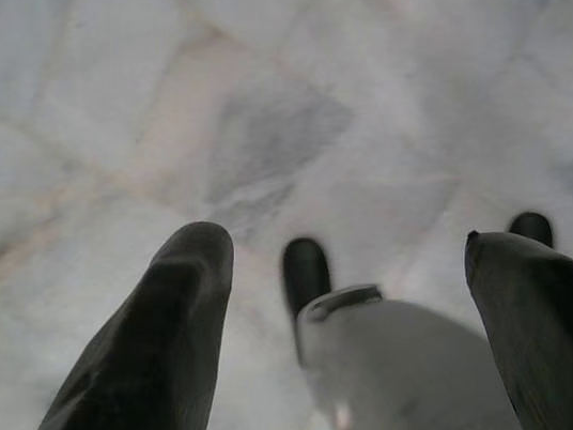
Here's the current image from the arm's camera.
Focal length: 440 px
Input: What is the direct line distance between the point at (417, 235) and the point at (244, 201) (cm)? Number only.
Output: 25.4
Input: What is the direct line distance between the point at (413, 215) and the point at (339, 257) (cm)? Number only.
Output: 12.2
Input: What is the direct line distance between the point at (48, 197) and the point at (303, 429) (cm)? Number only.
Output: 49.8
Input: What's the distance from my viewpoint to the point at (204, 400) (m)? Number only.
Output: 0.078
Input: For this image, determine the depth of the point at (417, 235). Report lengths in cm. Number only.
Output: 62.1
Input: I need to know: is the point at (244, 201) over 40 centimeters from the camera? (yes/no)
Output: Yes
